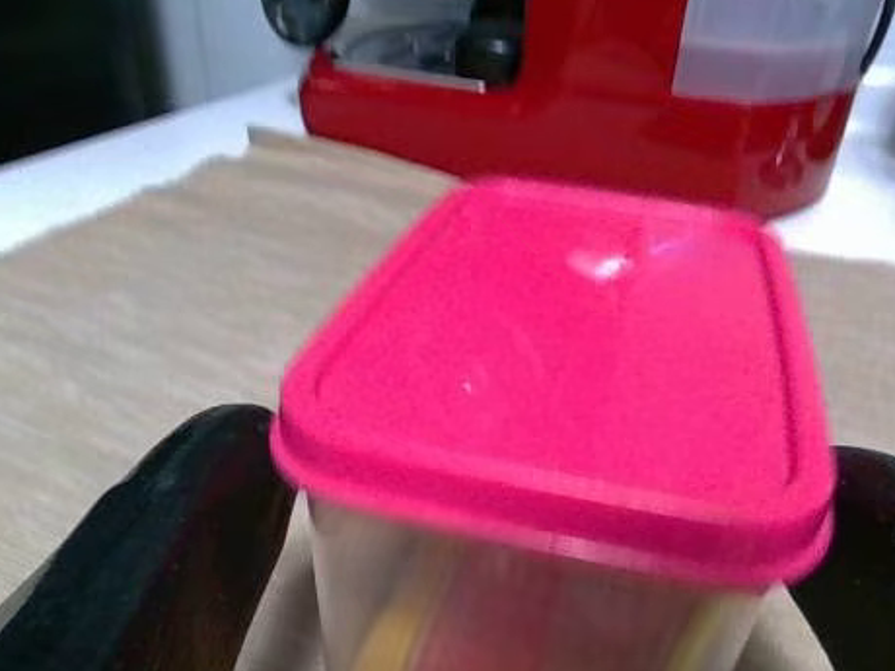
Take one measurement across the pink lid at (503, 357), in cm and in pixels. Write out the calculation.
Physical size: about 5.8 cm
Endpoints: (326, 323), (823, 419)
Size in the image = sqrt((823 - 326)^2 + (419 - 323)^2) = 506 px
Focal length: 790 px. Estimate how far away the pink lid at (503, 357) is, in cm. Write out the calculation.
Distance = focal length * physical size / size in the image = 790 * 5.8 / 506 = 9.1 cm
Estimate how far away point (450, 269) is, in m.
0.12
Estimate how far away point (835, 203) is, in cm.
38.6
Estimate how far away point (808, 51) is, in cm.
31.8
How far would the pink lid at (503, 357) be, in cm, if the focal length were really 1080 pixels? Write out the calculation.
Distance = focal length * physical size / size in the image = 1080 * 5.8 / 506 = 12.4 cm
